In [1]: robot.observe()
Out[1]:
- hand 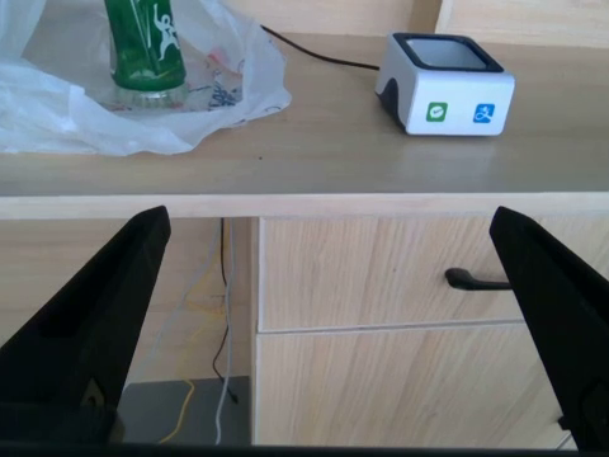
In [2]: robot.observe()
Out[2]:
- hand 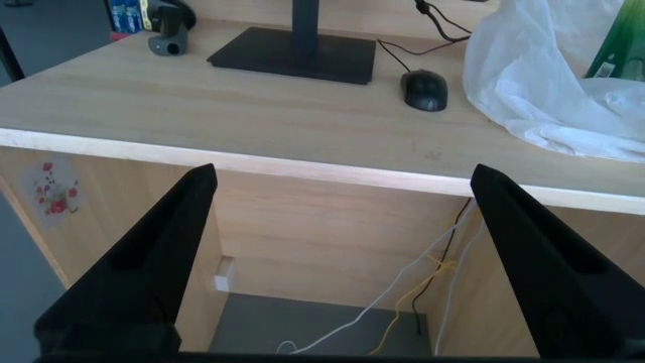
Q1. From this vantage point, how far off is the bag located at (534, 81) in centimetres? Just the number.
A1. 34.8

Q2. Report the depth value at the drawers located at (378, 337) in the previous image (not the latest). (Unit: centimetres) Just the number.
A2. 41.2

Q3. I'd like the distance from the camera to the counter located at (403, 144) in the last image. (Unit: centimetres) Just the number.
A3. 32.0

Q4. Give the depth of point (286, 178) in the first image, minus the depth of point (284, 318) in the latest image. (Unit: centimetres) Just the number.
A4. -80.4

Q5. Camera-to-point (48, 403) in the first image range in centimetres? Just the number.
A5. 6.4

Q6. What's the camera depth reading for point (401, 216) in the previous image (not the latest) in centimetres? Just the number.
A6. 32.7

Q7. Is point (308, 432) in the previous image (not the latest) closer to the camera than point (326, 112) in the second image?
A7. No.

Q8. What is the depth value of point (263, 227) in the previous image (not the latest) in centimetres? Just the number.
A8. 31.6

